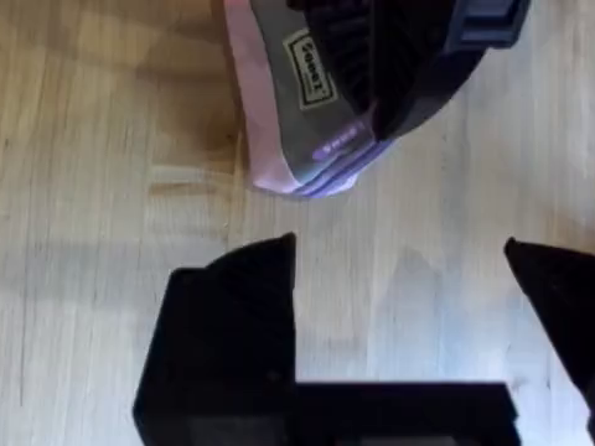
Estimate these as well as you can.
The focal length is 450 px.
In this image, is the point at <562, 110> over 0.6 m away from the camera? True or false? False.
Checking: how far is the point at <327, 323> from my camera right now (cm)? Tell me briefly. The depth of the point at <327, 323> is 27.2 cm.
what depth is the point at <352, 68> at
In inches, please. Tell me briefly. From where the picture was taken, the point at <352, 68> is about 7.0 in away.
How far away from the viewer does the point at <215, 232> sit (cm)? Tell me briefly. The point at <215, 232> appears at a camera distance of 26.1 cm.
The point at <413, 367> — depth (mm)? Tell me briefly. Relative to the camera, the point at <413, 367> sits at a depth of 284 mm.
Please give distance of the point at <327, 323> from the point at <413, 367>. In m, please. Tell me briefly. The point at <327, 323> and the point at <413, 367> are 0.064 m apart.
